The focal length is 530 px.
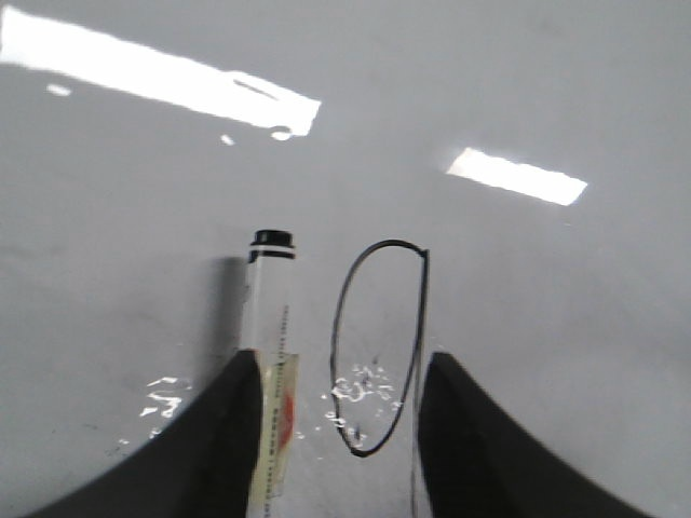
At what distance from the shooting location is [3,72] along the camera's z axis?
0.153 metres

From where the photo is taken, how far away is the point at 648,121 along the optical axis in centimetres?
39.0

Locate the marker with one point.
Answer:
(271, 357)

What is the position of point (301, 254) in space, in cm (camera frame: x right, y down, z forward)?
(-1.7, 0.6, 20.5)

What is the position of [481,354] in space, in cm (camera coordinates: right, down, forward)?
(6.5, 5.7, 25.8)

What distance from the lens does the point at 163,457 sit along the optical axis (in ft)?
0.239

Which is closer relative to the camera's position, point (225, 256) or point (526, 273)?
point (225, 256)

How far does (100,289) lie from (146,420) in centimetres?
4.3

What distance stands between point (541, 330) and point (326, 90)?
6.83 inches

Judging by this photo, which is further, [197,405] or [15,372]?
[15,372]

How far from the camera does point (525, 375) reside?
10.89 inches

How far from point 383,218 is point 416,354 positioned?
6.1 cm

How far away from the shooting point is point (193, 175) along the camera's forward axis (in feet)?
0.599

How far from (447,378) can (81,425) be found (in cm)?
11.5

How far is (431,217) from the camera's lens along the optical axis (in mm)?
248

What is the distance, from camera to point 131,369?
0.542ft

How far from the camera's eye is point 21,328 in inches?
5.90
